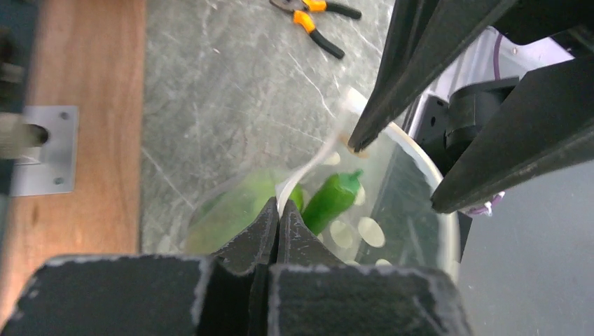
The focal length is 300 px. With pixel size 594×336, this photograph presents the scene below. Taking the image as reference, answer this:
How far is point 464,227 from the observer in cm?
40.4

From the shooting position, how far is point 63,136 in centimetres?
32.6

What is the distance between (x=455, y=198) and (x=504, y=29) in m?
0.077

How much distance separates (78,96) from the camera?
1.126ft

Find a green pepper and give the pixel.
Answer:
[335, 198]

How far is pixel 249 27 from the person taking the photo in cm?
42.9

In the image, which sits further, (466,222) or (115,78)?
(466,222)

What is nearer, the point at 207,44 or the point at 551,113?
the point at 551,113

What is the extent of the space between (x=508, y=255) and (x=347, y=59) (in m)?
0.356

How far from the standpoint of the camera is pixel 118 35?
374 mm

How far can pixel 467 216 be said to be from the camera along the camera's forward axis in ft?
1.344

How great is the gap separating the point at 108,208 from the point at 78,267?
33.4 cm

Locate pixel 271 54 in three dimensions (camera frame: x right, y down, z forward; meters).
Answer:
(-0.035, -0.162, 0.424)

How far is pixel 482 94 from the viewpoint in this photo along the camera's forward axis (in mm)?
300

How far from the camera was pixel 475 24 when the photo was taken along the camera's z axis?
0.272 feet

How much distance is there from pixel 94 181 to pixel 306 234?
0.315 metres

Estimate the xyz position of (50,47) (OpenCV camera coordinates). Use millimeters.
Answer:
(-289, -145, 352)

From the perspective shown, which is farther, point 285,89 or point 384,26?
point 384,26
